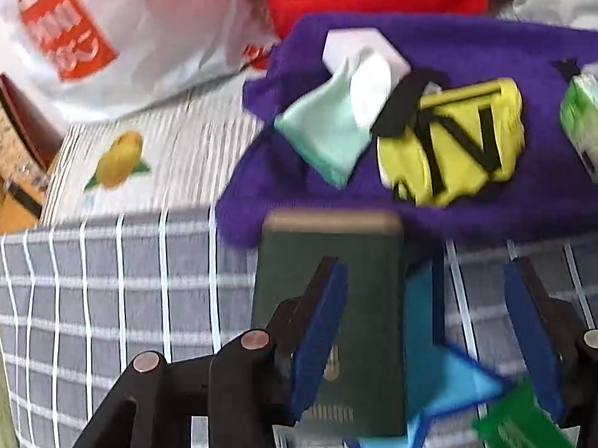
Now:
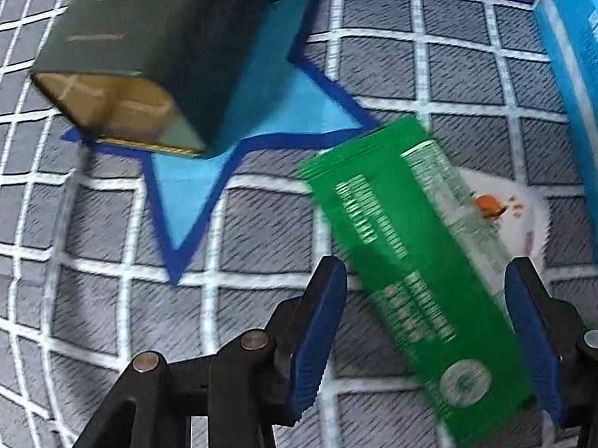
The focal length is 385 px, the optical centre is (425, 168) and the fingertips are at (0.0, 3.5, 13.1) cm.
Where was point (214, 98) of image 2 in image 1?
[400, 402]
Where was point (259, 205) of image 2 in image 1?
out of view
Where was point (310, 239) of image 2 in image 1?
out of view
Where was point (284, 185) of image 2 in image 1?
[462, 436]
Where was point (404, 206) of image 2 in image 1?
[541, 435]
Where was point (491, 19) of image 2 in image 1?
[571, 261]
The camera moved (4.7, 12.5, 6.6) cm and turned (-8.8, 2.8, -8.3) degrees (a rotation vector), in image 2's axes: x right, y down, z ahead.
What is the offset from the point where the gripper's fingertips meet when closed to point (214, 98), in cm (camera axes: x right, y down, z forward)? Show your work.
In image 1: (400, 402)
Lens distortion: too large to triangulate
Estimated depth ~ 13.8 cm
Right of the camera ~ -8.6 cm
Down from the camera ~ -2.8 cm
From the fingertips = (right, down, depth) - fingertips = (-8.6, -2.8, 13.8) - (0.0, 3.5, 13.1) = (-8.6, -6.3, 0.7) cm
Between the fingers? no
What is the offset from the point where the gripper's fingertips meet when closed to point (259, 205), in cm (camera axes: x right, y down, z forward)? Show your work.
In image 1: out of view, so can't triangulate
Estimated depth ~ 14.0 cm
Right of the camera ~ -6.5 cm
Down from the camera ~ 1.5 cm
From the fingertips = (right, down, depth) - fingertips = (-6.5, 1.5, 14.0) - (0.0, 3.5, 13.1) = (-6.5, -2.0, 0.9) cm
Between the fingers? no
